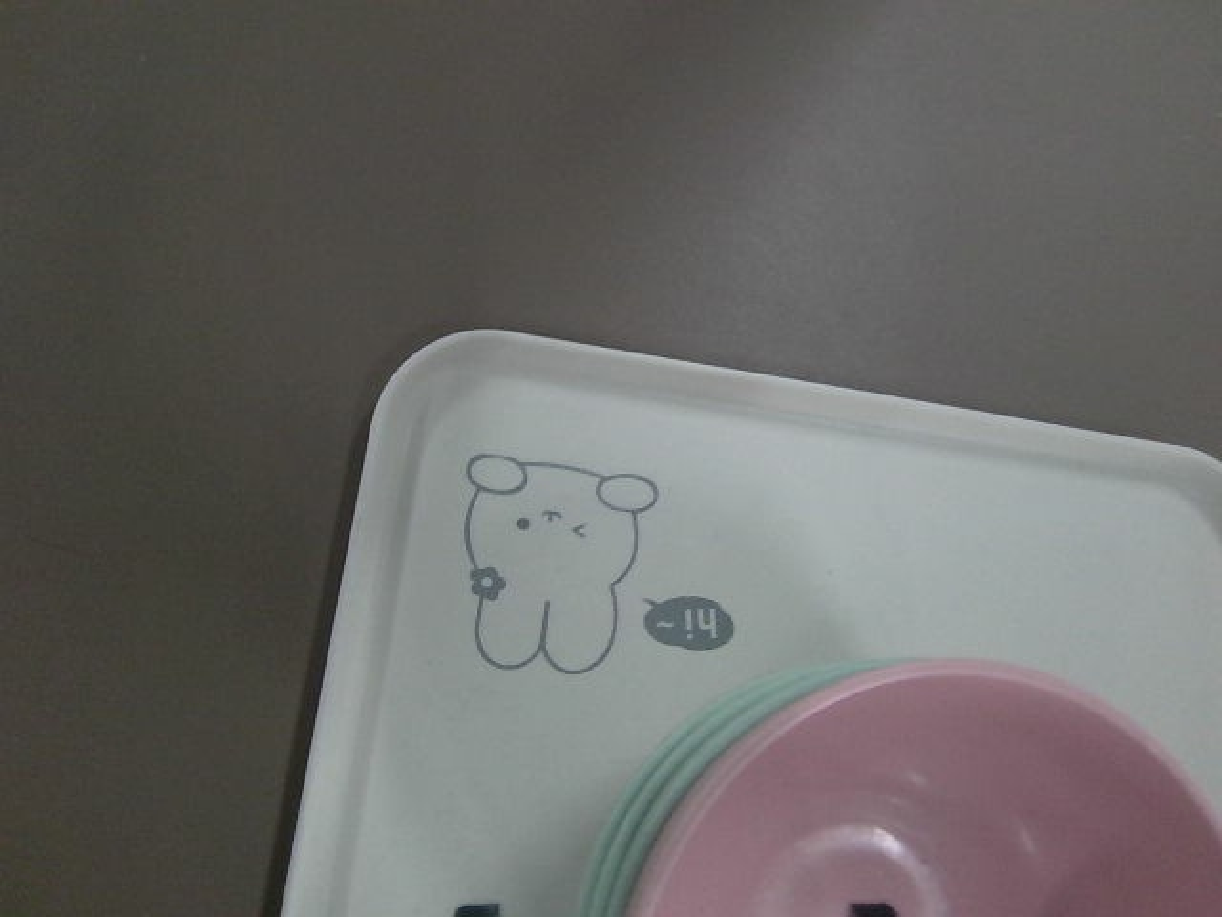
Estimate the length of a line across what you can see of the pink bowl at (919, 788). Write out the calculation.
True size ~ 12.1 cm
Edges: (694, 789), (1190, 789)
Size in the image = 1190 - 694 = 496 px
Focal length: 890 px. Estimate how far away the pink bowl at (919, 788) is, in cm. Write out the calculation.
Distance = focal length * true size / size in the image = 890 * 12.1 / 496 = 21.7 cm
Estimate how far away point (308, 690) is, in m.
0.25
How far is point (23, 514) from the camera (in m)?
0.25
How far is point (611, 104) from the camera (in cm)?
31.4
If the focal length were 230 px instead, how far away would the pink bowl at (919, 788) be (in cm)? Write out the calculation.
Distance = focal length * true size / size in the image = 230 * 12.1 / 496 = 5.6 cm
